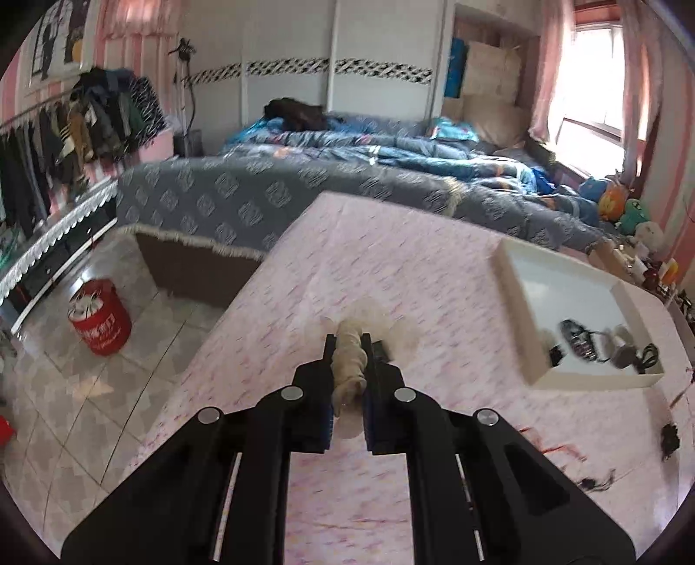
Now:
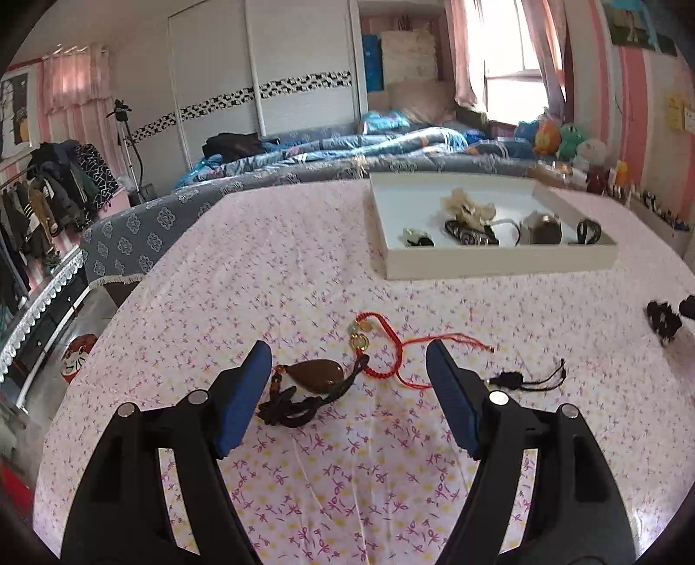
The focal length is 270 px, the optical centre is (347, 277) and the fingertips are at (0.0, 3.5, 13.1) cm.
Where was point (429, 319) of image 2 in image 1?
[555, 431]
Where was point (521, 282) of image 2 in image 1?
[603, 398]
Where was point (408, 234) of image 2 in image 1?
[546, 336]
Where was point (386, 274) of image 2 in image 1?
[532, 382]
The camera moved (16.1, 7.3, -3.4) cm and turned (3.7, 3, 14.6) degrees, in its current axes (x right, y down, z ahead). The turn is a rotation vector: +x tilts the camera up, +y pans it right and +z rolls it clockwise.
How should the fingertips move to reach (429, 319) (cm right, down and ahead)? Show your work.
Same point in image 1: (555, 431)
Lens distortion: too large to triangulate
Depth ≈ 20.6 cm
Right of the camera ≈ 6.6 cm
Down from the camera ≈ 3.4 cm
Offset = (right, down, depth) − fingertips = (6.6, 3.4, 20.6) − (0.0, 3.5, 13.1) = (6.6, -0.1, 7.5) cm
Between the fingers? no
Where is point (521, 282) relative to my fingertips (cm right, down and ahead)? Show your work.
Same point in image 1: (603, 398)
Lens distortion: too large to triangulate
Depth ≈ 23.0 cm
Right of the camera ≈ 17.6 cm
Down from the camera ≈ 0.5 cm
Offset = (right, down, depth) − fingertips = (17.6, 0.5, 23.0) − (0.0, 3.5, 13.1) = (17.6, -3.0, 9.9) cm
Between the fingers? no
